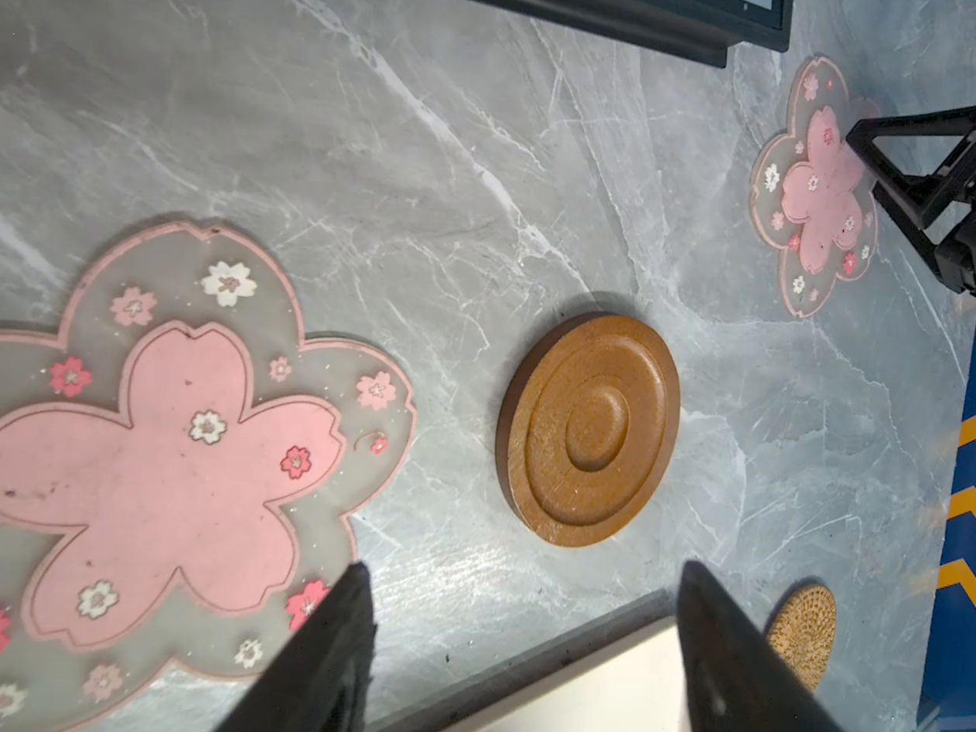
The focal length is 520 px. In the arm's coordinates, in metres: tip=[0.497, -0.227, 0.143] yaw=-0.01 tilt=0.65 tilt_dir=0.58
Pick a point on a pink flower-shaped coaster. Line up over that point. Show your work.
Pink flower-shaped coaster: at (120, 474)
Going straight down, the gripper lands at: (345, 405)
Gap right in the image ≈ -0.069 m
Gap up in the image ≈ -0.010 m
Image right, in the arm's axes = (cos(yaw), sin(yaw)) = (cos(-0.01), sin(-0.01)) = (1.000, -0.010)
Image up, in the arm's axes = (-sin(yaw), cos(yaw)) = (0.010, 1.000)
Move = gap right * image right + gap up * image up = -0.069 * (1.000, -0.010) + (-0.010) * (0.010, 1.000) = (-0.069, -0.009) m
Target = tip + move = (0.497, -0.227) + (-0.069, -0.009) = (0.428, -0.236) m
Distance to move = sqrt((-0.069)^2 + (-0.009)^2) = 0.070 m
Already lined up (within 0.02 m)? 0.070 >= 0.02, so no
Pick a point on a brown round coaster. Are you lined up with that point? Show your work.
Brown round coaster: at (588, 413)
Going straight down, the gripper lands at: (345, 405)
Gap right in the image ≈ 0.115 m
Gap up in the image ≈ -0.024 m
Image right, in the arm's axes = (cos(yaw), sin(yaw)) = (cos(-0.01), sin(-0.01)) = (1.000, -0.010)
Image up, in the arm's axes = (-sin(yaw), cos(yaw)) = (0.010, 1.000)
Move = gap right * image right + gap up * image up = 0.115 * (1.000, -0.010) + (-0.024) * (0.010, 1.000) = (0.115, -0.025) m
Target = tip + move = (0.497, -0.227) + (0.115, -0.025) = (0.612, -0.252) m
Distance to move = sqrt(0.115^2 + (-0.025)^2) = 0.118 m
Lined up (within 0.02 m)? 0.118 >= 0.02, so no
